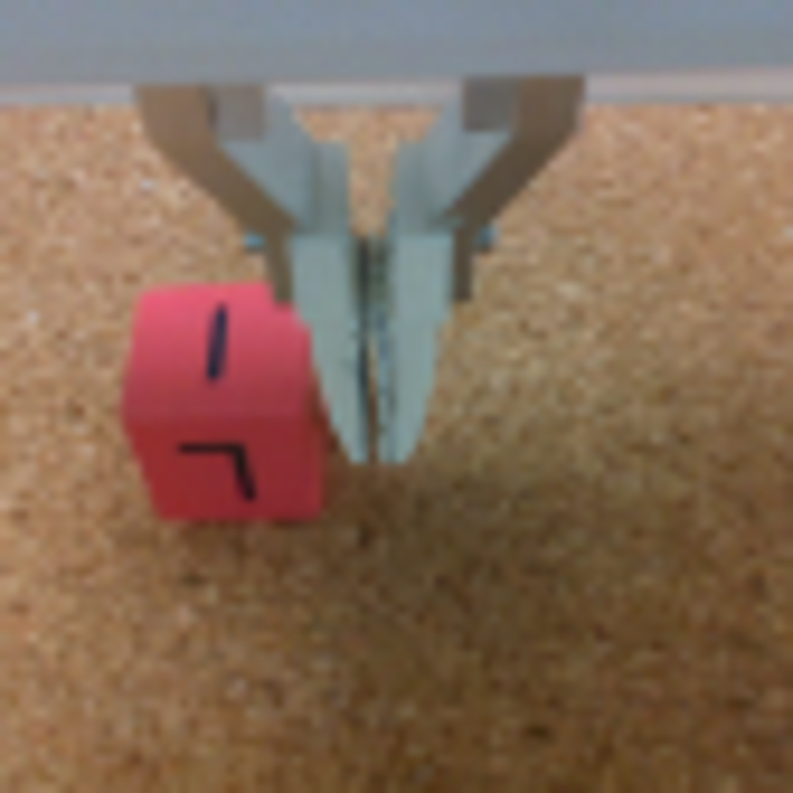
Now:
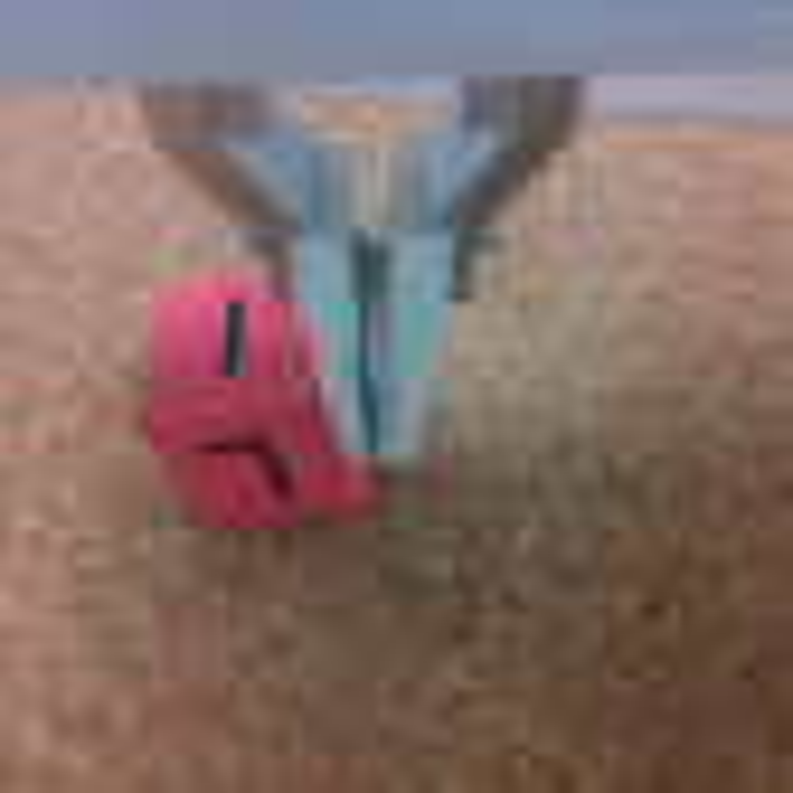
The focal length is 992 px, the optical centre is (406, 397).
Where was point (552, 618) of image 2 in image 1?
[275, 558]
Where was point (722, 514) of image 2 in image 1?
[431, 450]
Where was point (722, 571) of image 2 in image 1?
[429, 499]
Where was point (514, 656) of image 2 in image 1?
[240, 595]
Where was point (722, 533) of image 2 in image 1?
[430, 467]
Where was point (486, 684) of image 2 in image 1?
[212, 623]
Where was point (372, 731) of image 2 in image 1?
[104, 678]
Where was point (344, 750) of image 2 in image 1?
[76, 698]
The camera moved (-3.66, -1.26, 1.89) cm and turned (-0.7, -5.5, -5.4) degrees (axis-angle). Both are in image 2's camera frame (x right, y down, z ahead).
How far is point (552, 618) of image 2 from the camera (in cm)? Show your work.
Match in image 1: (275, 558)
Lens distortion: small
Without the rotation = (275, 558) rotated by (0.7, 5.5, 5.4) degrees = (357, 536)
Parallax in x = 357 − 552 = -195 px
Pixels from centre = 357 − 406 = -49 px
Depth = (focal length × move right − pixels from centre × move ahead) / parallax = (992 × (-3.66) − (-49) × 1.89) / (-195) = (-3630.72 − (-92.61)) / (-195) = -3538.11 / (-195) = 18.1 cm
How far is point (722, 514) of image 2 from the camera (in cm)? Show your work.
Match in image 1: (431, 450)
Lens distortion: small
Without the rotation = (431, 450) rotated by (0.7, 5.5, 5.4) degrees = (522, 445)
Parallax in x = 522 − 722 = -200 px
Pixels from centre = 522 − 406 = 116 px
Depth = (focal length × move right − pixels from centre × move ahead) / parallax = (992 × (-3.66) − 116 × 1.89) / (-200) = (-3630.72 − 219.24) / (-200) = -3849.96 / (-200) = 19.2 cm
